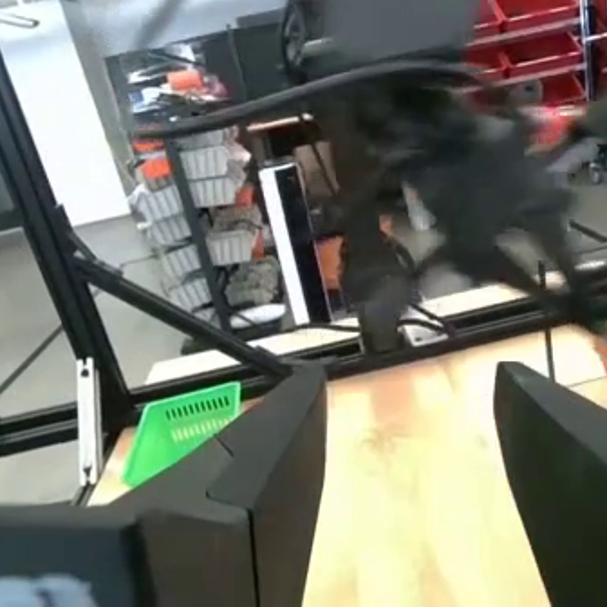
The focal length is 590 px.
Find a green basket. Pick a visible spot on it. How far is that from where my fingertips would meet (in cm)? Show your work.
Where the fingertips would meet: pixel (409, 385), depth ≈ 10.9 cm
Green basket: pixel (183, 418), depth ≈ 69.2 cm
Ahead = object depth - fingertip depth = 69.2 - 10.9 = 58.3 cm
Right of the fingertips ≈ -21.0 cm
Down from the fingertips ≈ 13.8 cm
Straight-line distance = sqrt(ahead^2 + right^2 + down^2) = sqrt(58.3^2 + (-21.0)^2 + 13.8^2) = 63.5 cm
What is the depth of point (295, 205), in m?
2.501
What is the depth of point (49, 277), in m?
0.671
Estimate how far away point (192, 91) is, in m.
3.024
